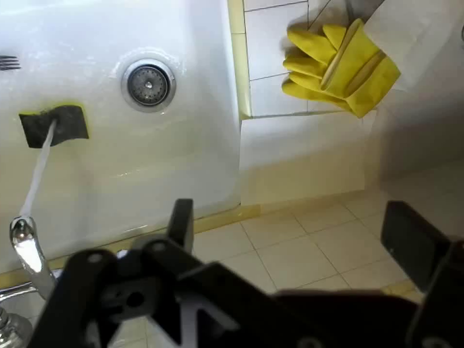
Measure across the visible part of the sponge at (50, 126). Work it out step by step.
Actual span ≈ 11.5 cm
Edge pixels: (24, 132), (84, 120)
Span in the image = √((84 − 24)² + (132 − 120)²) = 61 px
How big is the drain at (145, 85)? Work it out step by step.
Actual span ≈ 11.0 cm
Edge pixels: (121, 85), (175, 85)
Span in the image = 175 − 121 = 54 px
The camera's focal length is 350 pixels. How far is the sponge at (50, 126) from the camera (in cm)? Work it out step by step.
Distance = focal length × actual span ÷ span in the image = 350 × 11.5 ÷ 61 = 66.0 cm
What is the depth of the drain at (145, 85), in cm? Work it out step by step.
Distance = focal length × actual span ÷ span in the image = 350 × 11.0 ÷ 54 = 71.3 cm
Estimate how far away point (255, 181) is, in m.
0.700
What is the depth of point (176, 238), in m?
0.126
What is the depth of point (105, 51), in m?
0.683
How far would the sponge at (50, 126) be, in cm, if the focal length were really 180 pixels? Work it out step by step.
Distance = focal length × actual span ÷ span in the image = 180 × 11.5 ÷ 61 = 33.9 cm
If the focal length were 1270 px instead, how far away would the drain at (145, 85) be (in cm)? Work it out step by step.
Distance = focal length × actual span ÷ span in the image = 1270 × 11.0 ÷ 54 = 258.7 cm
